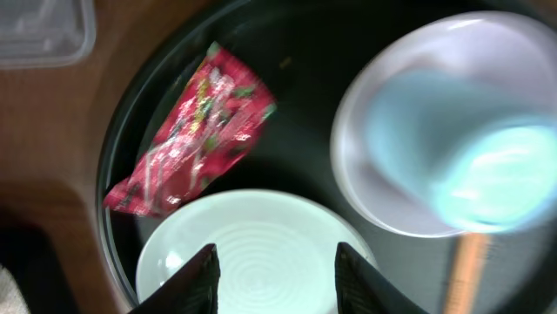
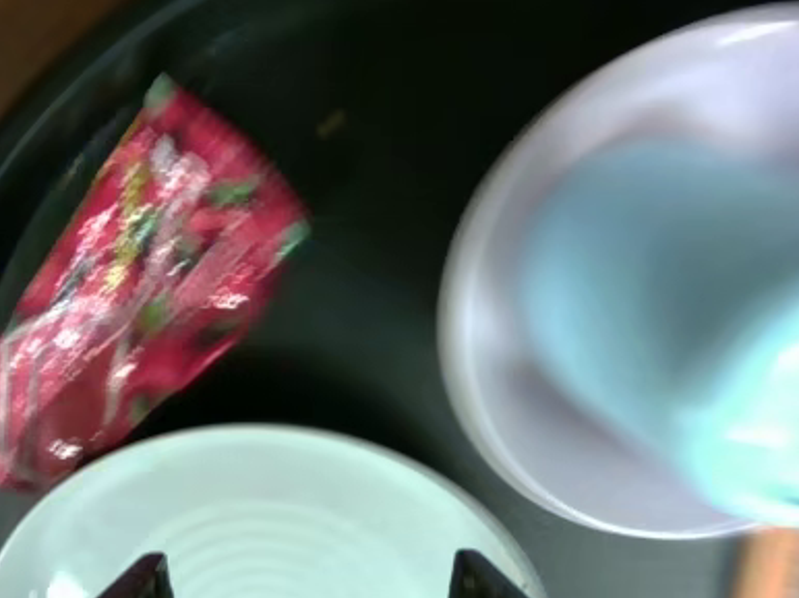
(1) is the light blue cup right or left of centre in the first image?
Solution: right
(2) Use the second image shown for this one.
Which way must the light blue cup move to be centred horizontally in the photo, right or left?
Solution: left
